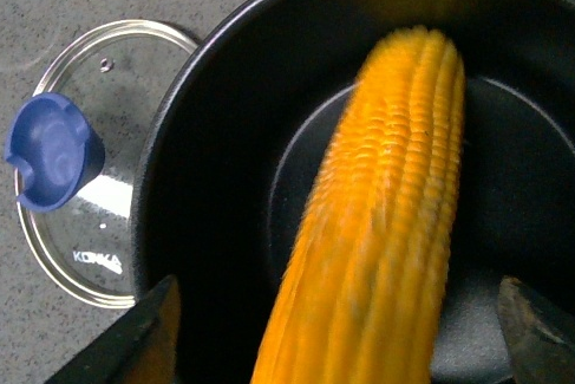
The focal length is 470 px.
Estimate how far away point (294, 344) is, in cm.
13.9
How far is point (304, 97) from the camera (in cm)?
21.2
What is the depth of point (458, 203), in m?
0.20
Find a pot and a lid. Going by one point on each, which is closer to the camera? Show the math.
Pot: pixel (564, 199), depth ≈ 18.3 cm
Lid: pixel (103, 90), depth ≈ 28.9 cm
Depths: 18.3 < 28.9
Closer to the camera: pot
